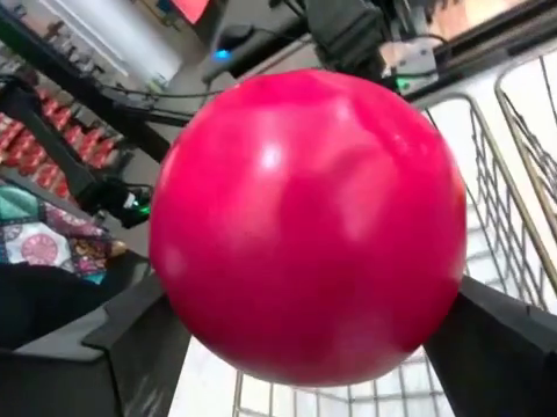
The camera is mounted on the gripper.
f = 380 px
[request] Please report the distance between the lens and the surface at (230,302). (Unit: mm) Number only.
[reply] 68
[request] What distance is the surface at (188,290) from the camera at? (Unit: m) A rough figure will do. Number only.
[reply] 0.07
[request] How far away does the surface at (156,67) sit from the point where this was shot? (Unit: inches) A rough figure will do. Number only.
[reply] 160
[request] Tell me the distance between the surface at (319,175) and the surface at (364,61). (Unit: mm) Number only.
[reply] 477
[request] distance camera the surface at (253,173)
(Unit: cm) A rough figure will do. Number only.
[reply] 6
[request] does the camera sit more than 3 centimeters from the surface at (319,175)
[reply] yes
